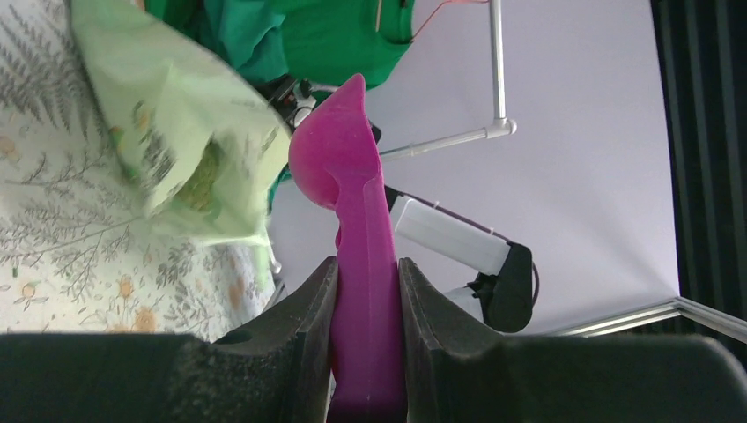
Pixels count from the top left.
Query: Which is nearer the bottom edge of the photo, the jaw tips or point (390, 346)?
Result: Point (390, 346) is nearer the bottom of the photo than the jaw tips.
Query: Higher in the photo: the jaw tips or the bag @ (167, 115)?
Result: In the photo, the bag @ (167, 115) appears higher than the jaw tips.
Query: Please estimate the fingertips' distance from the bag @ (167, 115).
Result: The fingertips are 21.1 centimeters from the bag @ (167, 115).
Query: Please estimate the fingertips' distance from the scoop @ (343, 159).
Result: The fingertips are 5.8 centimeters from the scoop @ (343, 159).
